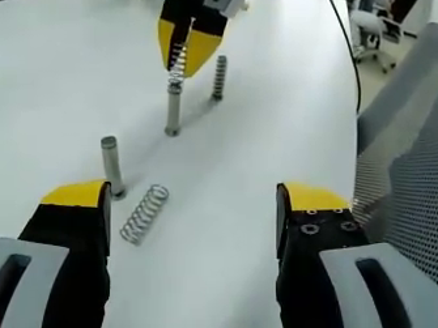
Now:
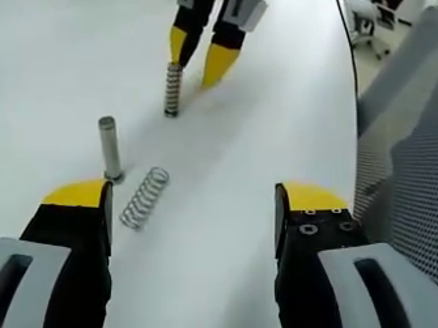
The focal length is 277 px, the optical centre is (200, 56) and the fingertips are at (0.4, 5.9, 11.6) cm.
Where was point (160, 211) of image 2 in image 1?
[160, 226]
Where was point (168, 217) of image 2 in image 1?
[167, 232]
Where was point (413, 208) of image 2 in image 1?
[412, 222]
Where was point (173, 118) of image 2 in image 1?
[173, 136]
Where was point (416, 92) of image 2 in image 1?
[417, 106]
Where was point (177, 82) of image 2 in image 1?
[176, 97]
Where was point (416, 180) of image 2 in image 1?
[415, 194]
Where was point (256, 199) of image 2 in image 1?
[255, 212]
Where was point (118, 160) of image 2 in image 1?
[119, 177]
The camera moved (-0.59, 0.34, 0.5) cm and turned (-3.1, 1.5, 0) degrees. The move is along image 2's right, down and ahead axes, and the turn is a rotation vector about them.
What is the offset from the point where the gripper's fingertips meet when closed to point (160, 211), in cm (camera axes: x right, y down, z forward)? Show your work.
Same point in image 1: (160, 226)
Lens distortion: too large to triangulate
Depth by eye ≈ 17.2 cm
Right of the camera ≈ -2.8 cm
Down from the camera ≈ 10.9 cm
Offset = (right, down, depth) - fingertips = (-2.8, 10.9, 17.2) - (0.4, 5.9, 11.6) = (-3.2, 5.0, 5.6) cm
Is that point where the fingertips would close? no
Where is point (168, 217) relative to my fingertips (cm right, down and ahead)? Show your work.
Same point in image 1: (167, 232)
Lens distortion: too large to triangulate
Depth by eye ≈ 16.8 cm
Right of the camera ≈ -2.2 cm
Down from the camera ≈ 11.2 cm
Offset = (right, down, depth) - fingertips = (-2.2, 11.2, 16.8) - (0.4, 5.9, 11.6) = (-2.6, 5.3, 5.2) cm
Is that point where the fingertips would close? no
